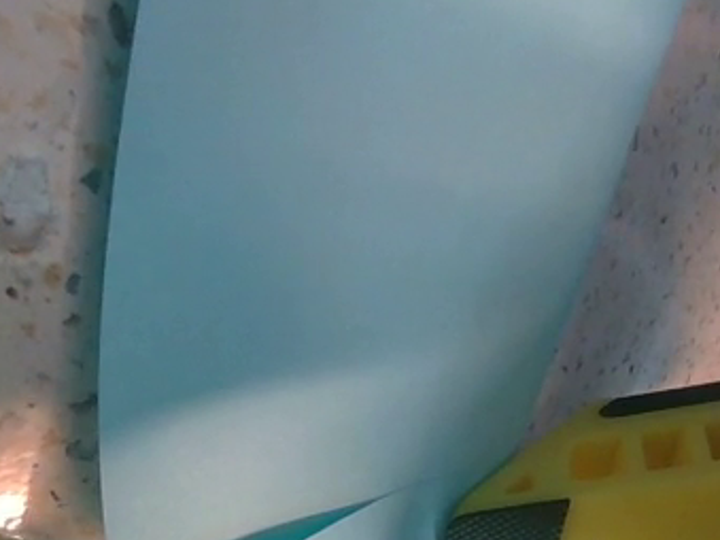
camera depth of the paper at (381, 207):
11 centimetres
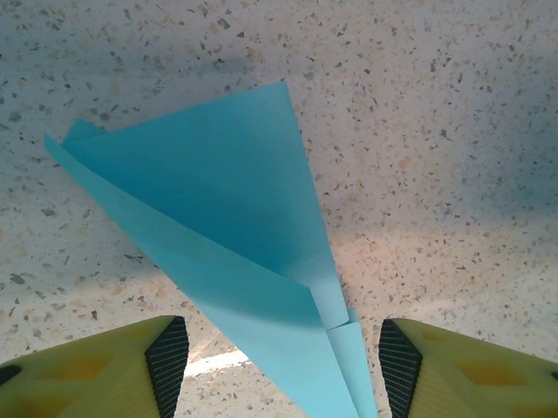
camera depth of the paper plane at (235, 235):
14 centimetres
